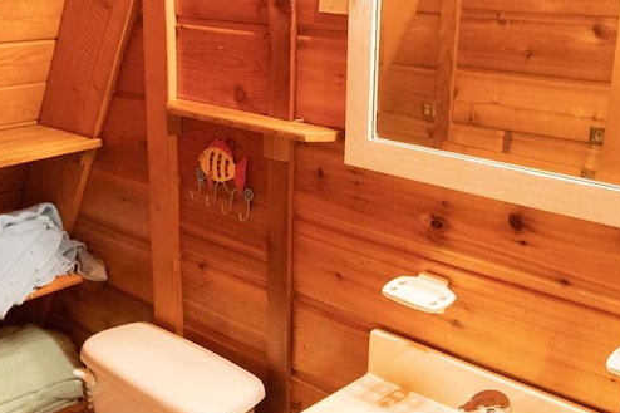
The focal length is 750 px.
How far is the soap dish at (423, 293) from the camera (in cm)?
130.4
